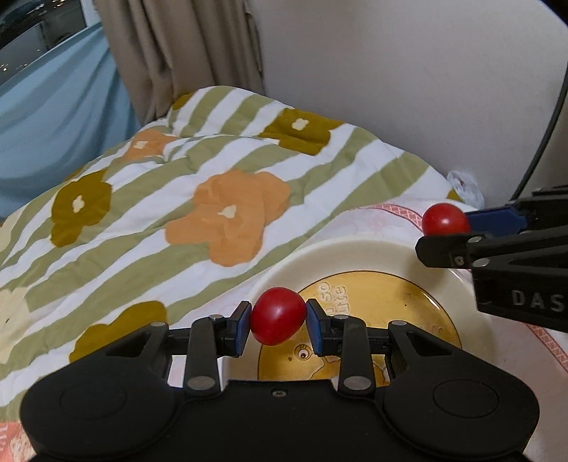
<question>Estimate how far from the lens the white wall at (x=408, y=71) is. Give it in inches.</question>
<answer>around 23.9 in</answer>
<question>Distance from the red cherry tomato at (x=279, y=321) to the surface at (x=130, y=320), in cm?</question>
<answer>around 39.8 cm</answer>
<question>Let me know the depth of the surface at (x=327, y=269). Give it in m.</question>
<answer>around 0.217 m</answer>
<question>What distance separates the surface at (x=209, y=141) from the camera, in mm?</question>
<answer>around 665 mm</answer>
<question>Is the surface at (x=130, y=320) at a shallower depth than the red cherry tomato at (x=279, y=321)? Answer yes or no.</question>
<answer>no</answer>
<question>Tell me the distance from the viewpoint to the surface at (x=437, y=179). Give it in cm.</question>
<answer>around 52.7 cm</answer>
